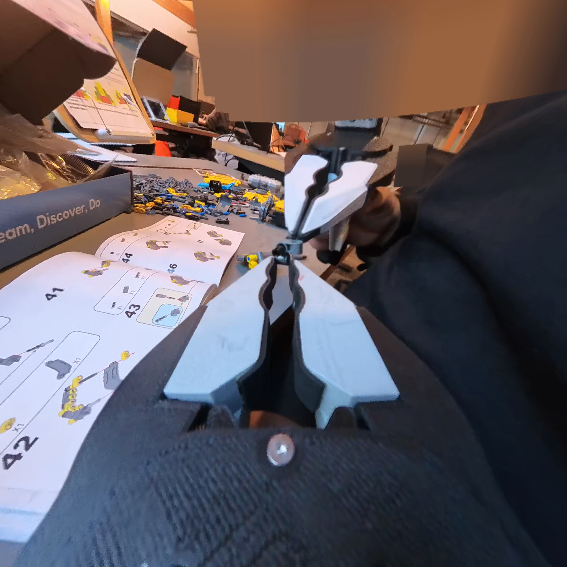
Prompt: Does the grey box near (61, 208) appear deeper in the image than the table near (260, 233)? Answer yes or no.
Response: no

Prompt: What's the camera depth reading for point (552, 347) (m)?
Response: 0.09 meters

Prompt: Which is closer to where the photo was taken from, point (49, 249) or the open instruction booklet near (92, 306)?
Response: the open instruction booklet near (92, 306)

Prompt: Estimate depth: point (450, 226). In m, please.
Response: 0.16 meters

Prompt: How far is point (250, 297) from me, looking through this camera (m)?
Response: 0.10 meters

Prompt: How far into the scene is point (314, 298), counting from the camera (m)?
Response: 0.10 meters

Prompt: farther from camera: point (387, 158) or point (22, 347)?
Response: point (387, 158)

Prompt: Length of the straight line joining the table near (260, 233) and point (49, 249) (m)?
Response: 0.28 meters

